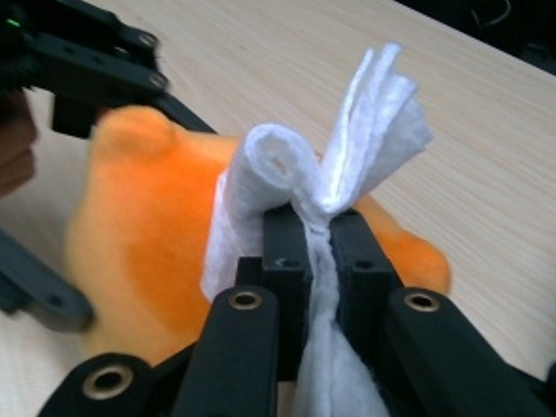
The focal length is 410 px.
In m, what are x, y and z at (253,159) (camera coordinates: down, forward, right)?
(-0.011, 0.090, -0.005)

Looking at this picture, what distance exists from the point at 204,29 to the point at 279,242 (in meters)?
0.409

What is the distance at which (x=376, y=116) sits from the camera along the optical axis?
0.111m

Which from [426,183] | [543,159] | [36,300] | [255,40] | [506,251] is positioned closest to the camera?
[36,300]

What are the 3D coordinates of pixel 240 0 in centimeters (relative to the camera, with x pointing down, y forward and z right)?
(-25.1, 49.1, -4.6)

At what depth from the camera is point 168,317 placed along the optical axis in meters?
0.100

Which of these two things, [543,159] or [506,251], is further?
[543,159]

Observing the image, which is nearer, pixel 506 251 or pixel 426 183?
pixel 506 251

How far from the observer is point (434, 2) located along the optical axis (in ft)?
4.747

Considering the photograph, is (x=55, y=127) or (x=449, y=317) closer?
(x=449, y=317)

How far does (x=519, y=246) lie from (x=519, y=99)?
203 millimetres

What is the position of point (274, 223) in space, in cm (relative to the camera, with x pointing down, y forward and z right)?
(0.3, 9.1, -0.1)

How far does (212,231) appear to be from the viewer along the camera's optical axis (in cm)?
10.7

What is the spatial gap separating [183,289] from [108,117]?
6.7 cm

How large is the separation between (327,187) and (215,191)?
3.4cm

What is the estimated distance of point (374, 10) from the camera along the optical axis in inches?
20.36

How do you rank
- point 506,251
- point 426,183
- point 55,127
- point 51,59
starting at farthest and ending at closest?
point 426,183
point 506,251
point 55,127
point 51,59

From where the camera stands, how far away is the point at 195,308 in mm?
100

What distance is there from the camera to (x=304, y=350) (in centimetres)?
7.7

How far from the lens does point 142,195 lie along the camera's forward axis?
0.425 feet

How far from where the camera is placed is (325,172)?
4.03 inches

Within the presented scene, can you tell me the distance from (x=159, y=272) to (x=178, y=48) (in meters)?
0.349

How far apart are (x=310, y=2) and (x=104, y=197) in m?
0.469
